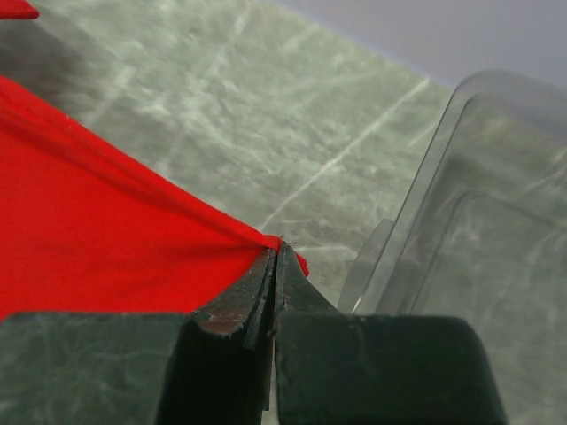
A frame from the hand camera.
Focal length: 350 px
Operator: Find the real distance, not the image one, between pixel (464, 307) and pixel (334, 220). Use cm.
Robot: 14.8 centimeters or so.
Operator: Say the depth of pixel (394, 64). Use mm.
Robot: About 408 millimeters from the camera.
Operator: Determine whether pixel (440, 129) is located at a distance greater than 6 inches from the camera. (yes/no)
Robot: Yes.
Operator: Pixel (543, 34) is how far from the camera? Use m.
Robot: I'd say 0.297 meters.
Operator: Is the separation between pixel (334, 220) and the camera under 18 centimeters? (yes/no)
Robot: No.
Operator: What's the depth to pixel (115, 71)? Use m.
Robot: Maybe 0.423 meters.
